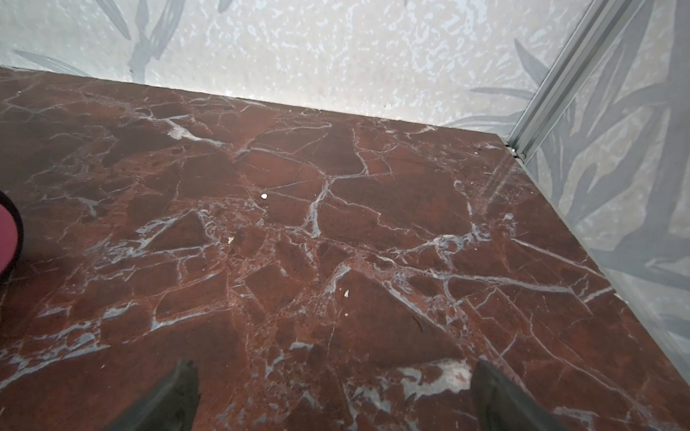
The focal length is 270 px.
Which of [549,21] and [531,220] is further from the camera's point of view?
[549,21]

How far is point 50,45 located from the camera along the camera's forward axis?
35.9 cm

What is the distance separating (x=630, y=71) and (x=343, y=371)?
1.480 ft

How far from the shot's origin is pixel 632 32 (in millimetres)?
340

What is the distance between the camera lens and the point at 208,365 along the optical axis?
15.8cm

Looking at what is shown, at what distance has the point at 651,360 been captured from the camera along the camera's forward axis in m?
0.22

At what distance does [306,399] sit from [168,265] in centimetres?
13.2

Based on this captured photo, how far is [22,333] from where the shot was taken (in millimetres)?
150

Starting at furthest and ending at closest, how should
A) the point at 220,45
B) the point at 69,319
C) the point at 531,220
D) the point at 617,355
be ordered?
the point at 220,45 → the point at 531,220 → the point at 617,355 → the point at 69,319

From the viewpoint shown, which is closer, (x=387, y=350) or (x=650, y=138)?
(x=387, y=350)

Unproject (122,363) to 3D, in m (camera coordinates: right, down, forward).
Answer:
(-0.128, 0.079, 0.150)

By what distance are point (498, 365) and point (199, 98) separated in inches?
16.70

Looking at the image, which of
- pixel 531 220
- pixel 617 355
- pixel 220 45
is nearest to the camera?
pixel 617 355

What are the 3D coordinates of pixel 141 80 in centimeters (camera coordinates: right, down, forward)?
(-30.5, -18.8, 39.2)

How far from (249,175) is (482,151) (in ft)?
1.03

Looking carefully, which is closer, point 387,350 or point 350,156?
point 387,350

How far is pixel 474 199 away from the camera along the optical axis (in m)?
0.31

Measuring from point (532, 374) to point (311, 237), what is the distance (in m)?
0.18

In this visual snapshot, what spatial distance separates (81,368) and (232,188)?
0.524 ft

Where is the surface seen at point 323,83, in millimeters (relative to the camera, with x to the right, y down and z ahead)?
(-34, -186, 413)

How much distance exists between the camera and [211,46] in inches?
14.69

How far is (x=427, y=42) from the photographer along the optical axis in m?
0.39

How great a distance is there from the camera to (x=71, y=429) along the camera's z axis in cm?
12.8
